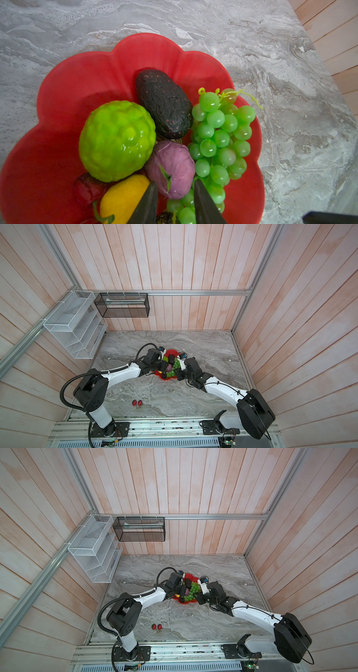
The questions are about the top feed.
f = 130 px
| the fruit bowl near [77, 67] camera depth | 125 mm |
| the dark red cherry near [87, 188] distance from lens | 112 mm |
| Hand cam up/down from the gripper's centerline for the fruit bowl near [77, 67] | up |
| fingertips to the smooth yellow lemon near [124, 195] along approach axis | 9 mm |
